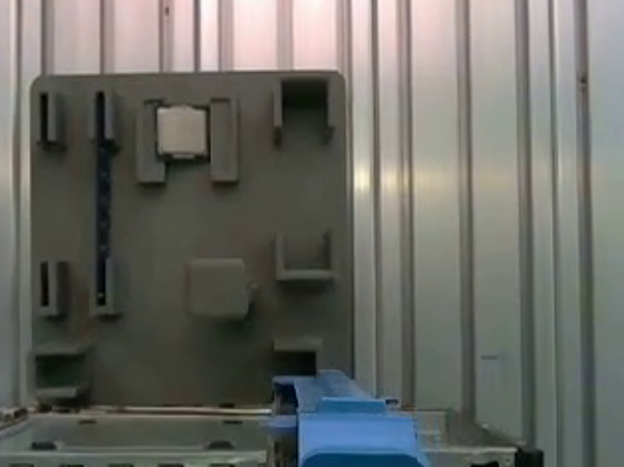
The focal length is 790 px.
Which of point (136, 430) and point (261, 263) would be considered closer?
point (136, 430)

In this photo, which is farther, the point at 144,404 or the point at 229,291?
the point at 144,404

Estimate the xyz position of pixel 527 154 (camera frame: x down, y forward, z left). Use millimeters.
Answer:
(-53, 543, -145)

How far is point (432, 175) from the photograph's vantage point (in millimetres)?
536

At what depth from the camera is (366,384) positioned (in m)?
0.519

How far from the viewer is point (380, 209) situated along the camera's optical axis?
0.532 meters

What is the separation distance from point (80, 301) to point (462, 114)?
0.283m

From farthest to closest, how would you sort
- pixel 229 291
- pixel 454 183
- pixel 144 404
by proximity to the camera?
1. pixel 454 183
2. pixel 144 404
3. pixel 229 291

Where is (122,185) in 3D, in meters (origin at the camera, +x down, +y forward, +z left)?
(-0.031, 0.517, 0.124)

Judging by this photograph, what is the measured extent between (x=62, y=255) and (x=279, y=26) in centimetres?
21.0

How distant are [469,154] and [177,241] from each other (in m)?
0.204

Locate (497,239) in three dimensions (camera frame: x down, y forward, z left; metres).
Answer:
(0.005, 0.533, -0.124)

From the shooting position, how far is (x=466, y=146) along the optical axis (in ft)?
1.781

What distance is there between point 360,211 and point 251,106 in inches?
3.94

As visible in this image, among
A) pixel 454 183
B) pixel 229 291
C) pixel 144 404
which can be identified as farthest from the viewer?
pixel 454 183

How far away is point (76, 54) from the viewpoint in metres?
0.537

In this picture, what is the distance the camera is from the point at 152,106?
51.5 centimetres

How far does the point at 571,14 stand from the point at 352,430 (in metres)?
0.493

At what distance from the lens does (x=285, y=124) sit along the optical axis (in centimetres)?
52.6

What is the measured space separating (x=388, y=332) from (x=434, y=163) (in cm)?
11.7

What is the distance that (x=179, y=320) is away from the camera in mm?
509

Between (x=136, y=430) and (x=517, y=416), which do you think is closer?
(x=136, y=430)

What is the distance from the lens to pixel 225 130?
51.8cm
